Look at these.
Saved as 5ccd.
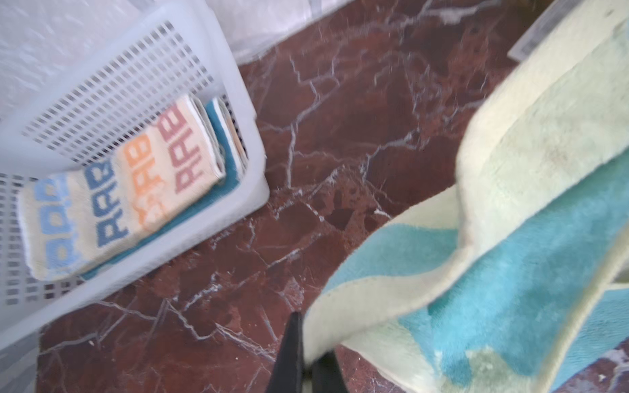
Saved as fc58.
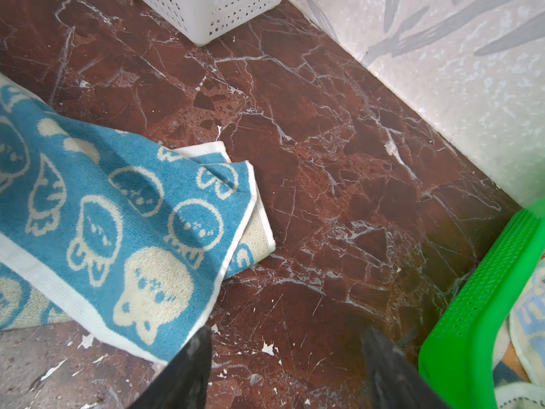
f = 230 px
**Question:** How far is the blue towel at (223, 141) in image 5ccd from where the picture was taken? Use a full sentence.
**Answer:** The distance between the lens and the blue towel at (223, 141) in image 5ccd is 29.5 cm.

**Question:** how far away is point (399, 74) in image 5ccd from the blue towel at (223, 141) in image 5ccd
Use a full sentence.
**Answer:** In the real scene, the blue towel at (223, 141) in image 5ccd and point (399, 74) in image 5ccd are separated by 23.3 cm, point to point.

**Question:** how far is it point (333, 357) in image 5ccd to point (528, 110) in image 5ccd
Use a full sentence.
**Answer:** Between point (333, 357) in image 5ccd and point (528, 110) in image 5ccd, the distance is 11.8 cm.

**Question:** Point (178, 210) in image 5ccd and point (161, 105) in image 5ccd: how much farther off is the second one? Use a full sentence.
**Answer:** Point (161, 105) in image 5ccd is farther from the camera than point (178, 210) in image 5ccd by 6.5 cm.

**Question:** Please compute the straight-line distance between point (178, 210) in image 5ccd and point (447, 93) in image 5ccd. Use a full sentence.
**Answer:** From point (178, 210) in image 5ccd to point (447, 93) in image 5ccd it is 33.4 cm.

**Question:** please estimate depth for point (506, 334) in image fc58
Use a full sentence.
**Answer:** The distance from the camera to point (506, 334) in image fc58 is 22.4 cm.

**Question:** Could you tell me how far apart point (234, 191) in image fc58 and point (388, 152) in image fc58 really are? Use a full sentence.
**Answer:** A straight line from point (234, 191) in image fc58 to point (388, 152) in image fc58 would be 23.0 cm long.

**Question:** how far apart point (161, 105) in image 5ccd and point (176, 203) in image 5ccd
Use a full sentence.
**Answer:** The real-world distance between point (161, 105) in image 5ccd and point (176, 203) in image 5ccd is approximately 16.2 cm.

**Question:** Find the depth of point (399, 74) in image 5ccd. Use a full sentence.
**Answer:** The estimated depth of point (399, 74) in image 5ccd from the camera is 28.0 cm.

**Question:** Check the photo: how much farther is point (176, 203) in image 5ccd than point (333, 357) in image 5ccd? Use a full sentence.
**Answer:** Relative to point (333, 357) in image 5ccd, point (176, 203) in image 5ccd is further back by 19.4 cm.

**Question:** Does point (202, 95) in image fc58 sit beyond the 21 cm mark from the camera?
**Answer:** yes

